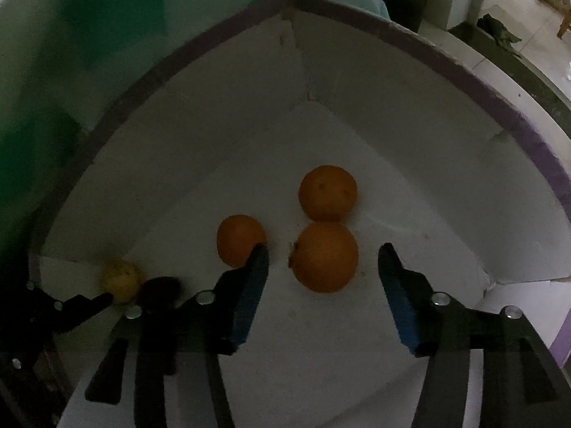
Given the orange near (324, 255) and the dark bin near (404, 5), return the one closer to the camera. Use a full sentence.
Measured from the camera, the closer of the orange near (324, 255) and the dark bin near (404, 5) is the orange.
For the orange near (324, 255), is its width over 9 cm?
No
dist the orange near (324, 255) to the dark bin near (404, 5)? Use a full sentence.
The actual distance between the orange near (324, 255) and the dark bin near (404, 5) is close to 35.7 in.
